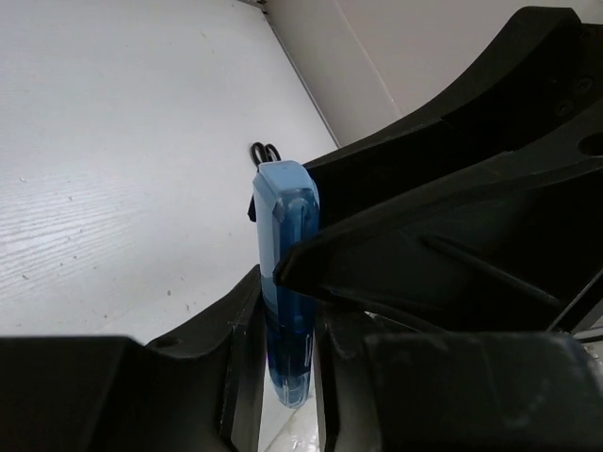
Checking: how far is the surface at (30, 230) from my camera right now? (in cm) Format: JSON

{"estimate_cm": 32.5}

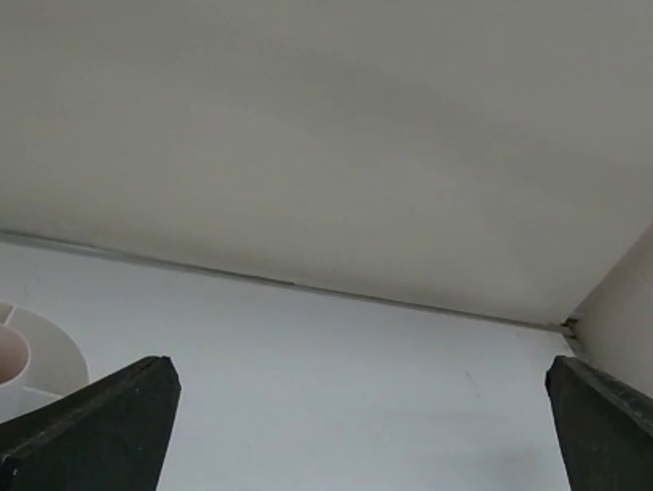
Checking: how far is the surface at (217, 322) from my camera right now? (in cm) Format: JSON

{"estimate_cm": 71.3}

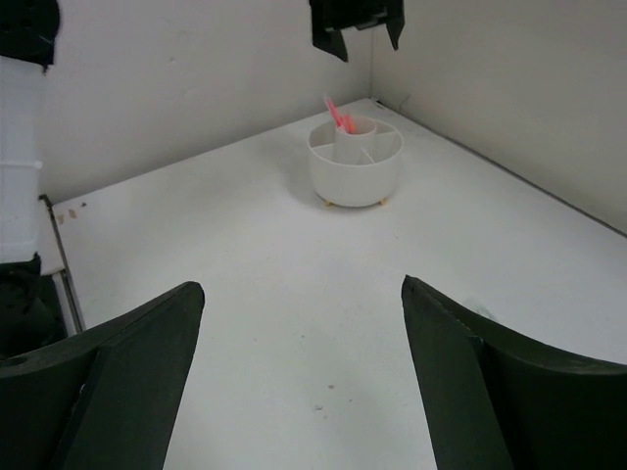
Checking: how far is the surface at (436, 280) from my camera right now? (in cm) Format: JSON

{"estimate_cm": 51.6}

